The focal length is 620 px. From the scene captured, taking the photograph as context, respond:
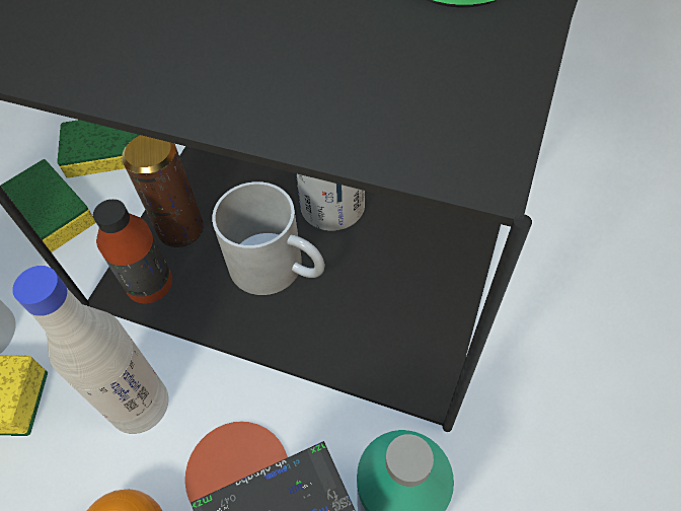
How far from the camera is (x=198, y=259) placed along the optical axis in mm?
684

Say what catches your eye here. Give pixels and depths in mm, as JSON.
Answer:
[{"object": "bottle", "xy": [93, 353], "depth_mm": 461}, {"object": "sponge", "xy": [49, 204], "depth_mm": 701}, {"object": "can", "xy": [163, 190], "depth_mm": 607}, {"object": "mug", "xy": [259, 224], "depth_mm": 681}]

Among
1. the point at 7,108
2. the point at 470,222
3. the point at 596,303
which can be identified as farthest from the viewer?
the point at 7,108

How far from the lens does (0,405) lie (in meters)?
0.56

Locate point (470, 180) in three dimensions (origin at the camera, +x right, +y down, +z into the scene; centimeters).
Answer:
(6.7, -3.9, 32.6)

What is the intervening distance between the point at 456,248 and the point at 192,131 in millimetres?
396

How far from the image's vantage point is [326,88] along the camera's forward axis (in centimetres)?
36.7

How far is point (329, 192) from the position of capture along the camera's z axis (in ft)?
2.09

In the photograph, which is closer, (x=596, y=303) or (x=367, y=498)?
(x=367, y=498)

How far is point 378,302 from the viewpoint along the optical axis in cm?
64.8

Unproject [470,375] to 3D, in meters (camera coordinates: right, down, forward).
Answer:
(0.096, 0.089, 0.466)

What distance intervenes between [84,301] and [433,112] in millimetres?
455

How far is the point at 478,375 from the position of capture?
1.999 ft

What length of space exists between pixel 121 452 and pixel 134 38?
0.38 m

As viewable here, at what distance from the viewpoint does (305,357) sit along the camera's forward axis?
0.62 meters

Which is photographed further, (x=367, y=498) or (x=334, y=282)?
(x=334, y=282)

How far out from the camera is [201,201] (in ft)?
2.39

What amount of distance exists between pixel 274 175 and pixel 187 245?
136 millimetres
